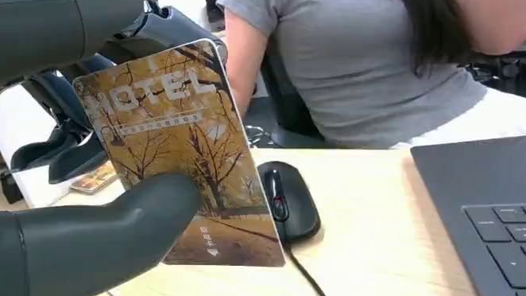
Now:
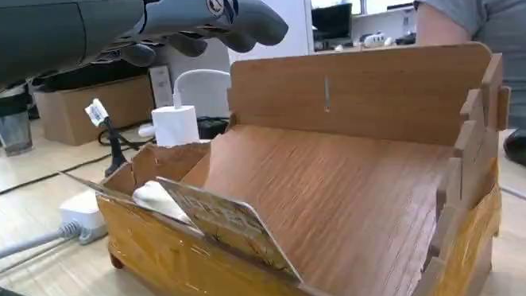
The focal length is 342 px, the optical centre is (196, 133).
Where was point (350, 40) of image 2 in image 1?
hidden
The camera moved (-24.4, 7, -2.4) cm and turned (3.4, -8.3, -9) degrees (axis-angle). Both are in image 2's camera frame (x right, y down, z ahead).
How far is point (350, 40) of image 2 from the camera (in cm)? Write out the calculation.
Match in image 1: hidden, so can't triangulate
Estimated depth ~ 270.1 cm
